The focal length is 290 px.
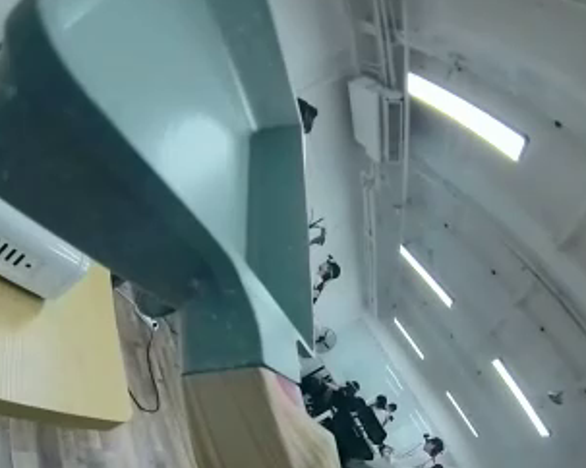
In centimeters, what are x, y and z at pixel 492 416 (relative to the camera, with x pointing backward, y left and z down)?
(-424.6, -397.5, 327.4)

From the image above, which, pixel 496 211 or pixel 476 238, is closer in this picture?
pixel 496 211

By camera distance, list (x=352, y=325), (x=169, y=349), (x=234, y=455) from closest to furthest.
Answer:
(x=234, y=455), (x=169, y=349), (x=352, y=325)

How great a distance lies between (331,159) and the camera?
4.13 metres

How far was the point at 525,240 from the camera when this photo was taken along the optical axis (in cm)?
266.7

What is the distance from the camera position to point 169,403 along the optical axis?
1514 mm

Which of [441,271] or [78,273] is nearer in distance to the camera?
[78,273]

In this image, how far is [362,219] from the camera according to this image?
5188 millimetres

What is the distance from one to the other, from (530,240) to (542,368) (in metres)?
2.01

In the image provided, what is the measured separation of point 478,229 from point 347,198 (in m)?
1.99

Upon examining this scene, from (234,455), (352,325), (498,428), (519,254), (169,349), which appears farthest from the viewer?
(352,325)

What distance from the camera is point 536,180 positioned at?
2281 mm

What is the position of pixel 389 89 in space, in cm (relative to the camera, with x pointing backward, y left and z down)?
(-307.8, -99.6, -156.6)

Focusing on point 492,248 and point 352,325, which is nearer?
point 492,248

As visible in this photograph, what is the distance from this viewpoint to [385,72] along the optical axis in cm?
302.1

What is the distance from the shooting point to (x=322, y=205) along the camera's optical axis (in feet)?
14.94

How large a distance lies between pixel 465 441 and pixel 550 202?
5.20m

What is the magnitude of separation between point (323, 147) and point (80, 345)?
154.51 inches

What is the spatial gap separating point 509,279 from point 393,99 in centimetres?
258.2

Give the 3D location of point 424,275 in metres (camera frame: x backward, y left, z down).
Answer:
(-4.045, -1.912, 0.533)

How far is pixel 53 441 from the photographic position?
739 millimetres

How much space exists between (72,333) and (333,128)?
3.92 metres

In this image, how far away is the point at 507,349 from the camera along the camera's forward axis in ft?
11.97
